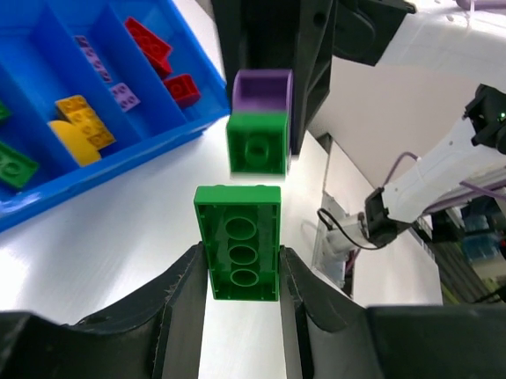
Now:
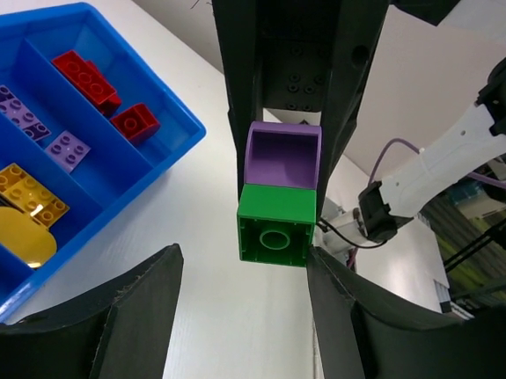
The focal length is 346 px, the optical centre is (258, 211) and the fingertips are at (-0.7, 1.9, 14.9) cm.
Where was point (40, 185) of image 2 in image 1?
[96, 116]
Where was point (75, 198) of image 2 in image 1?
[122, 132]
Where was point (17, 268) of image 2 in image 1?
[69, 165]
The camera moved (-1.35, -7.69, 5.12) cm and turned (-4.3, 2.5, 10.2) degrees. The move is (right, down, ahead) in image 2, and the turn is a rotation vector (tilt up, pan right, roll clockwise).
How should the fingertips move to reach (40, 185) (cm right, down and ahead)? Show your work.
Match in image 1: (96, 116)
Lens distortion: small
With the camera's turn undone = (96, 116) rotated by (4.3, -2.5, -10.2) degrees = (56, 118)
Parallax in y = 118 - 185 = -67 px
Pixels from centre = 118 - 211 = -93 px
Depth = (focal length * move down - pixels from centre * move ahead) / parallax = (346 * (-7.69) - (-93) * 5.12) / (-67) = (-2660.74 - (-476.16)) / (-67) = -2184.58 / (-67) = 32.6 cm
Right of the camera ≈ -20.9 cm
Down from the camera ≈ -2.4 cm
Offset = (right, down, depth) - fingertips = (-20.9, -2.4, 32.6) - (-0.7, 1.9, 14.9) = (-20.2, -4.3, 17.7) cm
Between the fingers? no
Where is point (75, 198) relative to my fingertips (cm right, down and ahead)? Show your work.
Match in image 1: (122, 132)
Lens distortion: small
With the camera's turn undone = (122, 132) rotated by (4.3, -2.5, -10.2) degrees = (87, 130)
Parallax in y = 130 - 198 = -68 px
Pixels from centre = 130 - 211 = -81 px
Depth = (focal length * move down - pixels from centre * move ahead) / parallax = (346 * (-7.69) - (-81) * 5.12) / (-68) = (-2660.74 - (-414.72)) / (-68) = -2246.02 / (-68) = 33.0 cm
Right of the camera ≈ -17.7 cm
Down from the camera ≈ -1.3 cm
Offset = (right, down, depth) - fingertips = (-17.7, -1.3, 33.0) - (-0.7, 1.9, 14.9) = (-17.0, -3.2, 18.1) cm
Between the fingers? no
